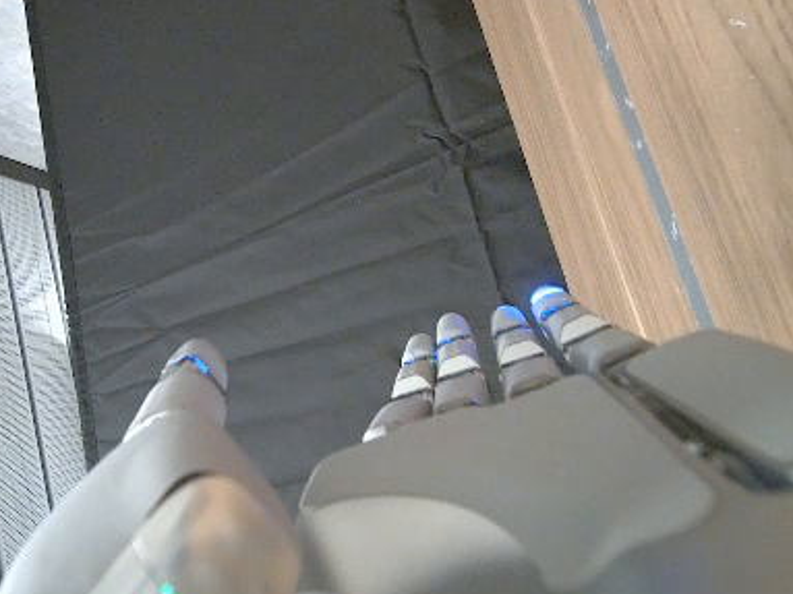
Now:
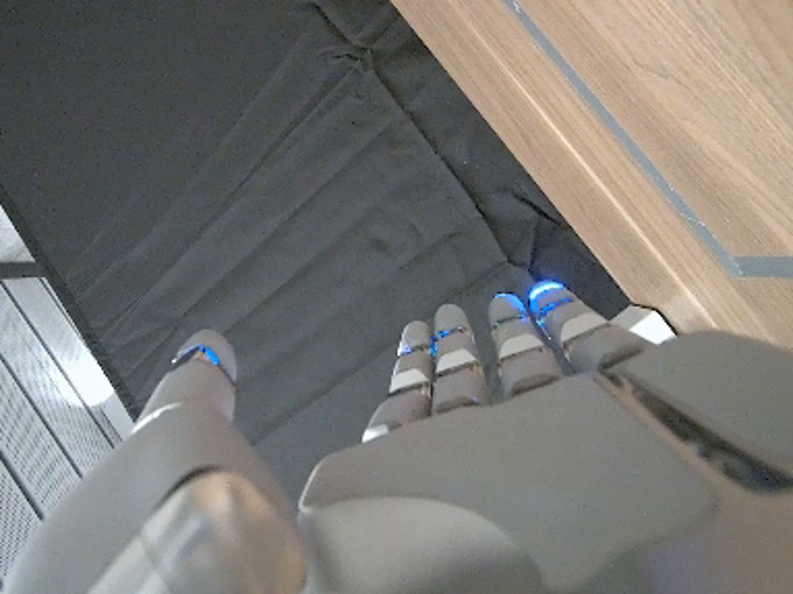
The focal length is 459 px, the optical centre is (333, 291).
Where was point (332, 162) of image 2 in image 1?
[380, 244]
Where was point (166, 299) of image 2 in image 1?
[160, 302]
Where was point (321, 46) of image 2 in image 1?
[415, 118]
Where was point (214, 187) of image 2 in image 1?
[249, 212]
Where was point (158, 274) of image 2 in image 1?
[161, 273]
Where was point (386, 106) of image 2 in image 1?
[460, 213]
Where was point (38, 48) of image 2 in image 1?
out of view
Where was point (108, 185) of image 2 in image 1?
[148, 160]
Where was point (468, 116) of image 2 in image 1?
[549, 267]
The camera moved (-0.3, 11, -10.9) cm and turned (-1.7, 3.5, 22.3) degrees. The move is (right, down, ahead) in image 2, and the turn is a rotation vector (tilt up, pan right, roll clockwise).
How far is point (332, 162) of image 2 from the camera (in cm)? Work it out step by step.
In image 1: (380, 244)
Lens distortion: small, but non-square pixels can throw off triangulation
Estimated depth ≈ 81.1 cm
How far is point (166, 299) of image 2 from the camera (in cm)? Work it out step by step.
In image 1: (160, 302)
Lens distortion: small
With the camera's turn undone = (160, 302) rotated by (1.7, -3.5, -22.3) degrees = (143, 361)
Disparity in y = 361 - 299 = 62 px
Pixels from centre = 361 - 291 = 70 px
Depth = (focal length × move down - pixels from centre × move ahead) / disparity = (459 × 11 - 70 × (-10.9)) / 62 = (5049 - (-763)) / 62 = 5812 / 62 = 93.7 cm
